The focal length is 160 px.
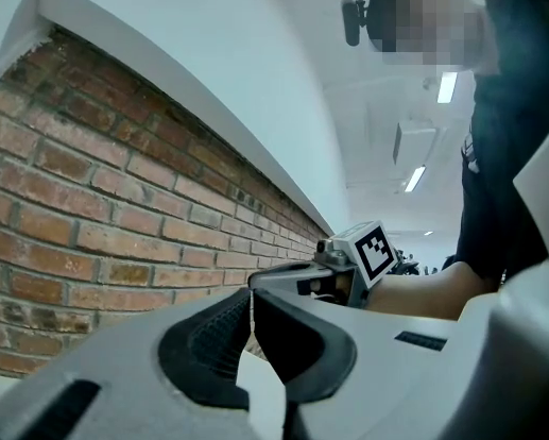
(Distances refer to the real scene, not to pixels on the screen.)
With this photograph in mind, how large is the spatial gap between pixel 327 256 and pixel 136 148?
433mm

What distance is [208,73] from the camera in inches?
9.67

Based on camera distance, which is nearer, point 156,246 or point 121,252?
point 121,252

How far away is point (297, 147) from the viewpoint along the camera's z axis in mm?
698

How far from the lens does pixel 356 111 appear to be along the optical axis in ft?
6.468

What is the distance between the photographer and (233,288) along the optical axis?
55.1cm

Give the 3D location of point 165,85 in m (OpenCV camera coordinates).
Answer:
(-0.229, -0.294, 0.231)

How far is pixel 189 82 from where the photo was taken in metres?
0.232

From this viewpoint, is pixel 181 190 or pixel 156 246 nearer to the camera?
pixel 156 246

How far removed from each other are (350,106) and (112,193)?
271.6 centimetres

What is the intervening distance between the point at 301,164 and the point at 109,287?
79.8cm

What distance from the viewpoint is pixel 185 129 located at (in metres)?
0.363

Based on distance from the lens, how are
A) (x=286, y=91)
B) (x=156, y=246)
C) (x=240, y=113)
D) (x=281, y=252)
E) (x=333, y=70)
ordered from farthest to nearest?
(x=333, y=70) > (x=281, y=252) > (x=286, y=91) > (x=240, y=113) > (x=156, y=246)

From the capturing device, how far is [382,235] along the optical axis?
194 mm

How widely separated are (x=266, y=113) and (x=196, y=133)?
22.8cm

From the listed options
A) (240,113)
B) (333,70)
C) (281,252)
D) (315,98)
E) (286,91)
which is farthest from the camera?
(333,70)

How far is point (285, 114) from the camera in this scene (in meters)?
0.586

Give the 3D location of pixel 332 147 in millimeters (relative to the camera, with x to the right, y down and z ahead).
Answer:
(751, -898, 1879)

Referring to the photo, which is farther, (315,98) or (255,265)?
(315,98)

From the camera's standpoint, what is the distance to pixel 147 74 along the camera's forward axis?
0.195 m

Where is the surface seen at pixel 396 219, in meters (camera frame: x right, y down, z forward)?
(3.407, 0.025, 4.036)

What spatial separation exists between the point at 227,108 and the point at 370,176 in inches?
153.91

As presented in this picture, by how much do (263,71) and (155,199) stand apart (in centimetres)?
55.9
